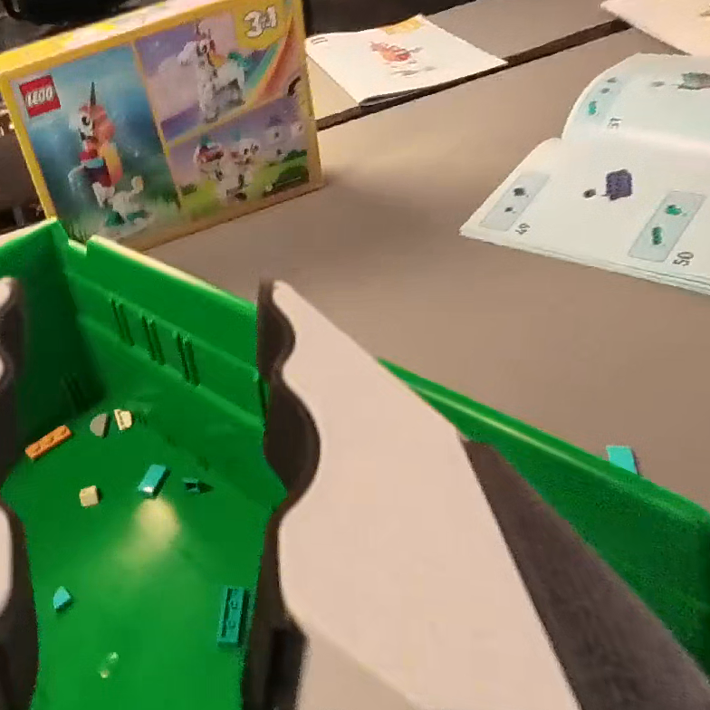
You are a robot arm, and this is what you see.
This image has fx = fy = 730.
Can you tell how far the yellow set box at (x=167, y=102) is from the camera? The camera is separated from the yellow set box at (x=167, y=102) by 0.442 m.
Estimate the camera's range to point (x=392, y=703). From the lens, point (x=392, y=703) is about 0.067 m away.
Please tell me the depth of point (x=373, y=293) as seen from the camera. The distance between the lens and point (x=373, y=293) is 0.435 m.
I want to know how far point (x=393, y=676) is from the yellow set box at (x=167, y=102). The distance separating point (x=393, y=676) and the yellow set box at (x=167, y=102) is roughly 0.434 m.
